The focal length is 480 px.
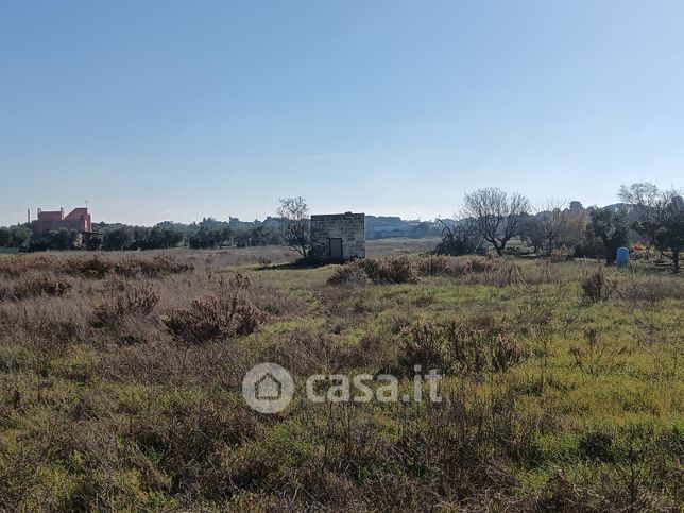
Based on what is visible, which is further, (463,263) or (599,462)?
(463,263)

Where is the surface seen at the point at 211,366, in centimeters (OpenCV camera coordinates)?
(-151, 128, 561)

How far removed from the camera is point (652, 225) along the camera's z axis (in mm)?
28688

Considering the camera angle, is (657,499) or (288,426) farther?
(288,426)

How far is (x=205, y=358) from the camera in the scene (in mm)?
5906

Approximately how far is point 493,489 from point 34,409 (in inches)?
170

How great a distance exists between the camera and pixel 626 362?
5.98m

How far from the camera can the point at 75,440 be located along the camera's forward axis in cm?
384

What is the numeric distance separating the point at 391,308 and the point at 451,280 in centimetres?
579

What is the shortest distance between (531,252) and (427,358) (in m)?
39.7

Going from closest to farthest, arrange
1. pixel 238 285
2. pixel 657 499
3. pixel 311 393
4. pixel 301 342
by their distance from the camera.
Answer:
pixel 657 499 < pixel 311 393 < pixel 301 342 < pixel 238 285

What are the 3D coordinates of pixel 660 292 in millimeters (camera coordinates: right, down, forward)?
(7724, 877, 11719)

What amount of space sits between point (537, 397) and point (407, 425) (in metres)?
1.63

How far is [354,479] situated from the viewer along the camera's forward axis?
3410mm

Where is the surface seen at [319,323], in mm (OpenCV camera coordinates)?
(-438, 1285, 9266)

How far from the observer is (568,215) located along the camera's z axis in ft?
167

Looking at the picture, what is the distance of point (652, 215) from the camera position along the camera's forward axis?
134ft

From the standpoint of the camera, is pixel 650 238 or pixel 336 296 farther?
pixel 650 238

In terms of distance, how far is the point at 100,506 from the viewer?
10.3ft

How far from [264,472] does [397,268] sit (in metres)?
14.0

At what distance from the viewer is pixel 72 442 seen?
12.7 feet

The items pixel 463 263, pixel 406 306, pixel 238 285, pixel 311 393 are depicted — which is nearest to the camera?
pixel 311 393

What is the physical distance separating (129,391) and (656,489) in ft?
15.4
